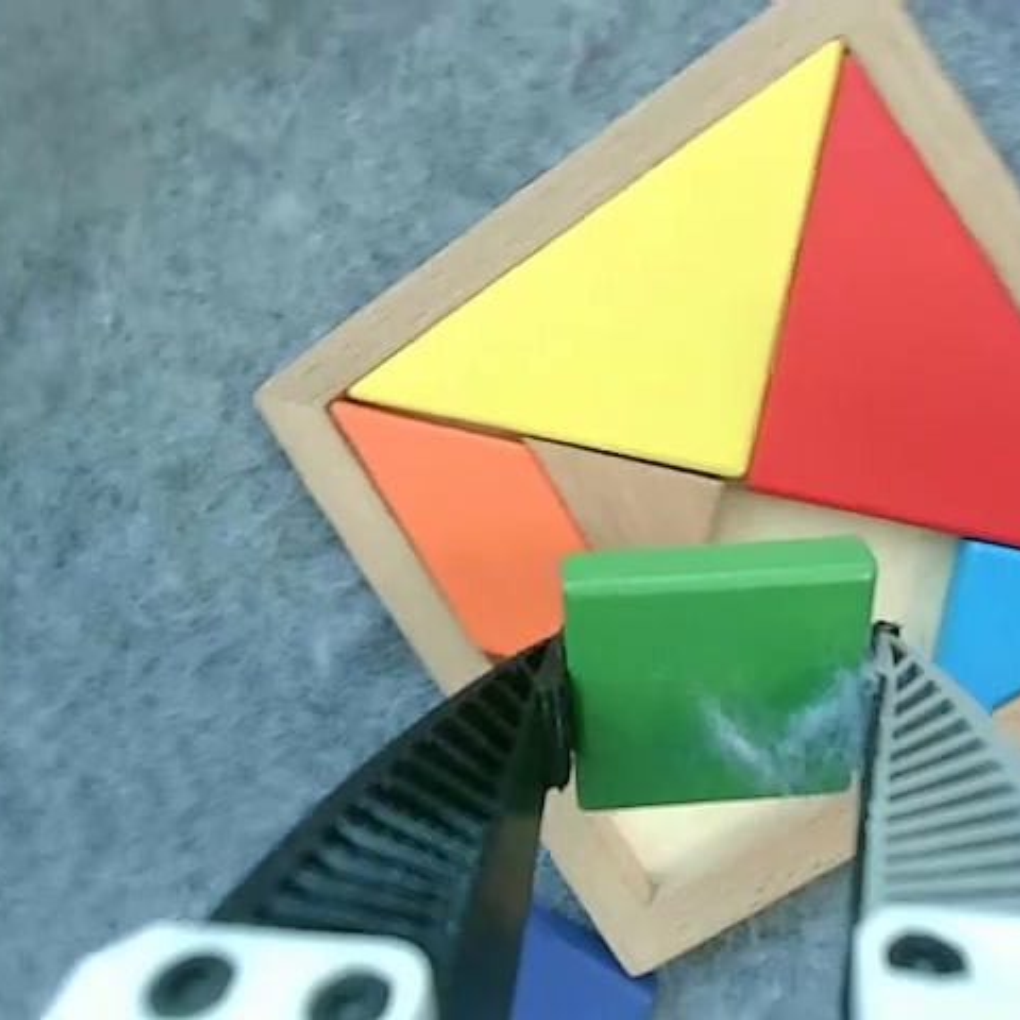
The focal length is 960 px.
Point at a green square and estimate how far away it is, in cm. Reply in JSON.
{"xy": [687, 638], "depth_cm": 11.2}
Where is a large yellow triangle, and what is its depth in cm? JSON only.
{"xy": [625, 341], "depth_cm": 15.3}
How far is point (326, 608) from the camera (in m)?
0.17
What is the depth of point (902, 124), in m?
0.15
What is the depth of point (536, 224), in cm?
15.5
